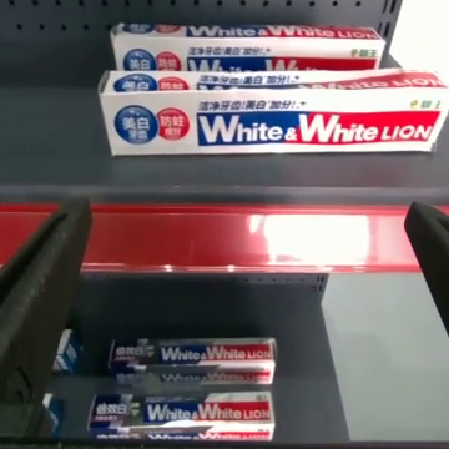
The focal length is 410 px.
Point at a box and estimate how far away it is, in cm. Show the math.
Pixel: (154, 48)
Edge pixels: (114, 47), (383, 47)
Apparent size = 383 − 114 = 269 px
True size ≈ 20.9 cm
Distance from the camera = focal length × true size / apparent size = 410 × 20.9 / 269 = 31.9 cm
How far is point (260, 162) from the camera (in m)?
0.26
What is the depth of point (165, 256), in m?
0.24
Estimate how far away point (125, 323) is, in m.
0.65
